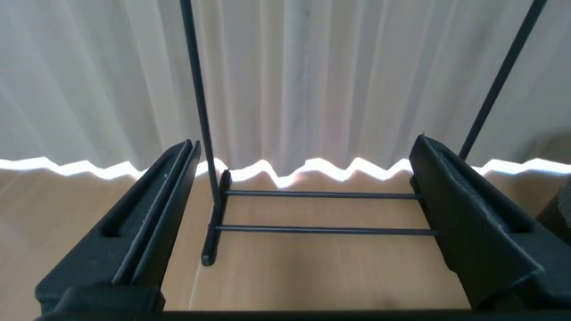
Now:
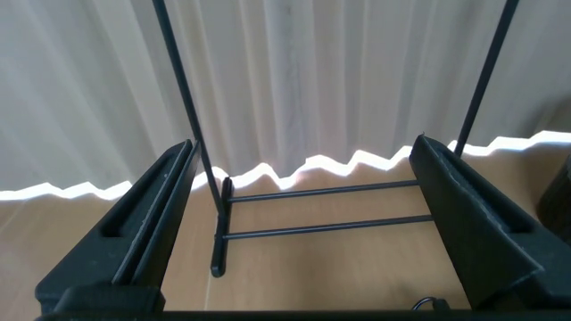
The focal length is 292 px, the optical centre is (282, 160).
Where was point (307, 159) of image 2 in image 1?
[307, 160]
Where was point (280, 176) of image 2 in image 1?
[278, 175]
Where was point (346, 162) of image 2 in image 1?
[344, 168]
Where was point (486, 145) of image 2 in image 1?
[481, 166]
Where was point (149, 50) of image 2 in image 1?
[165, 36]
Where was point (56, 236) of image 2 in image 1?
[50, 210]
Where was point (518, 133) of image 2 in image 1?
[512, 158]
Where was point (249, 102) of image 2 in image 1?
[257, 99]
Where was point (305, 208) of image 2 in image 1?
[300, 208]
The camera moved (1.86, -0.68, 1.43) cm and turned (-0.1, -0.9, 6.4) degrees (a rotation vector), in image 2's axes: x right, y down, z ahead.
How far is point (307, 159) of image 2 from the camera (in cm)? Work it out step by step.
Same point in image 1: (307, 160)
Lens distortion: small
With the camera's turn undone = (307, 160) rotated by (0.1, 0.9, -6.4) degrees = (311, 156)
Disparity in x = 311 - 307 = 4 px, too small to triangulate
Depth by eye ≈ 116.0 cm
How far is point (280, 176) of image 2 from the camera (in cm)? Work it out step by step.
Same point in image 1: (278, 175)
Lens distortion: small
With the camera's turn undone = (278, 175) rotated by (0.1, 0.9, -6.4) degrees = (284, 175)
Disparity in x = 284 - 280 = 4 px, too small to triangulate
Depth by eye ≈ 114.0 cm
